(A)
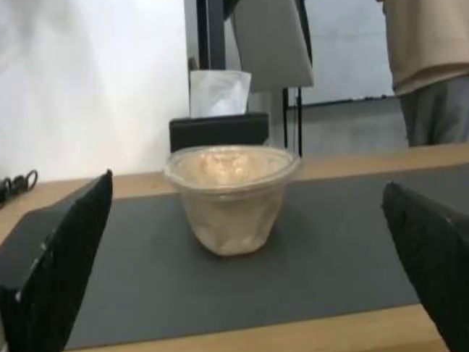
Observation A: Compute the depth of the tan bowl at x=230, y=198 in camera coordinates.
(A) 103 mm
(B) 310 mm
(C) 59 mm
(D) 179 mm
B
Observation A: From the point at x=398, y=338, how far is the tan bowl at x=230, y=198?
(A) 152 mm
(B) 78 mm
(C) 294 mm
A
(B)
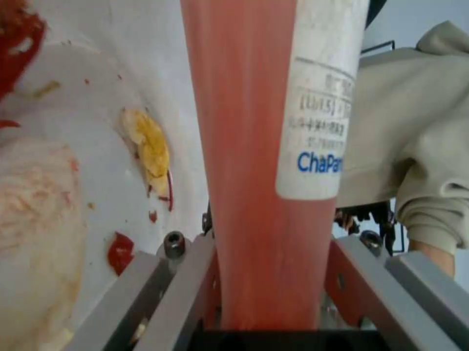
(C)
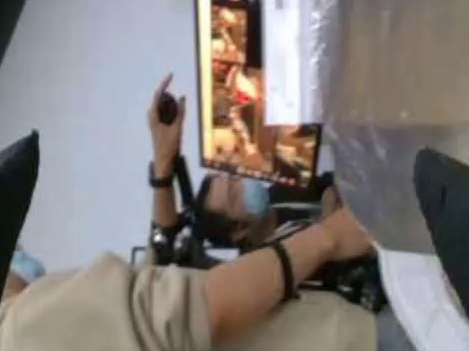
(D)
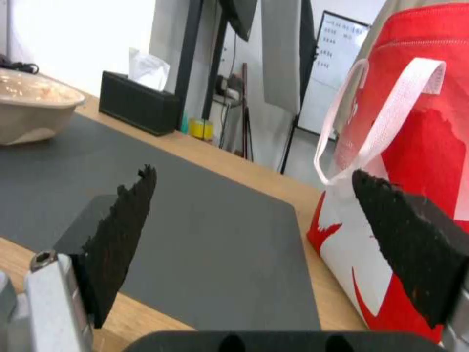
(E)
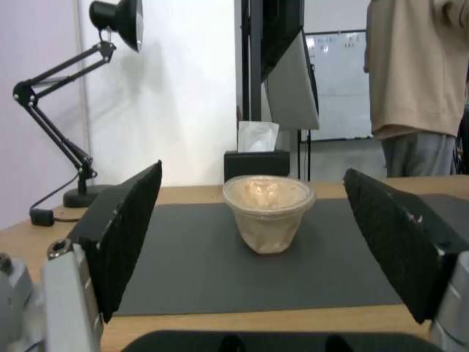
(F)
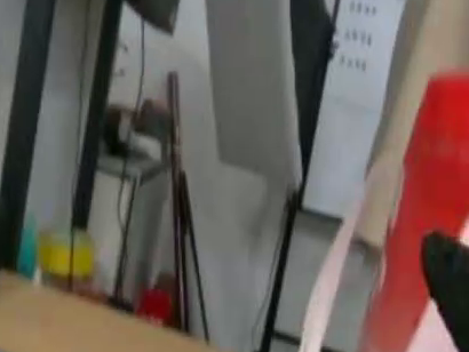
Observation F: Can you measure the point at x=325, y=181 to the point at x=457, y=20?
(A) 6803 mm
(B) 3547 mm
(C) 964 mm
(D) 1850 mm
D
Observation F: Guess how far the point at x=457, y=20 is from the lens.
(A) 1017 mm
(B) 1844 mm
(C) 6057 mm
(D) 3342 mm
A
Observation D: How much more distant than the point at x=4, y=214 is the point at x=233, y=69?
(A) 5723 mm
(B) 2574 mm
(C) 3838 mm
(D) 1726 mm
B
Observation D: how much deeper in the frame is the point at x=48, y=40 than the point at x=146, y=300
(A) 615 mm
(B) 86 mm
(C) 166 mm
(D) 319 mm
A
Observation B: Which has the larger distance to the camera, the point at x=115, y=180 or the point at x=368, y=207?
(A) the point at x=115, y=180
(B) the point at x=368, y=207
B
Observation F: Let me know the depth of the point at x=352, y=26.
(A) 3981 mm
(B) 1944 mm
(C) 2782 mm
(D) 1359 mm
C
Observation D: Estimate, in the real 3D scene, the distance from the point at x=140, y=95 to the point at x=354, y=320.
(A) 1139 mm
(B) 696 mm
B
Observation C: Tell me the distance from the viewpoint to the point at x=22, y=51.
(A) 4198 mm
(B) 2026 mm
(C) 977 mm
A
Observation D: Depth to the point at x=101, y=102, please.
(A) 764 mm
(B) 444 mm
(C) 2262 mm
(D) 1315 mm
A
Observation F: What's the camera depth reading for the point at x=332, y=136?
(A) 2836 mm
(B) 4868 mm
A
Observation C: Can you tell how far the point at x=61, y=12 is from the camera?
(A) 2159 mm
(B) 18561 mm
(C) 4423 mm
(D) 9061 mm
C
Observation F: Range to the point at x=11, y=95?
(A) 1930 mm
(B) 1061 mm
B
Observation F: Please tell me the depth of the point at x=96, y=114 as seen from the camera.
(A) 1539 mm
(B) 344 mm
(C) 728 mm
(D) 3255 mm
A
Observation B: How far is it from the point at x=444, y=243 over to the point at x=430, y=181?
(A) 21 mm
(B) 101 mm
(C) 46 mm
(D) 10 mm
B
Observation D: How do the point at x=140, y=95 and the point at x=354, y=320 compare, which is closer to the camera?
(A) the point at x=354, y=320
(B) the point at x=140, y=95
A
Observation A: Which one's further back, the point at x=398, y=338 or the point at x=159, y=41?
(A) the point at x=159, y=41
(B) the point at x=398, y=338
A
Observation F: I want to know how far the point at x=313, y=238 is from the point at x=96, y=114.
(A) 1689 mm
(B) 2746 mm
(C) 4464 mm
A
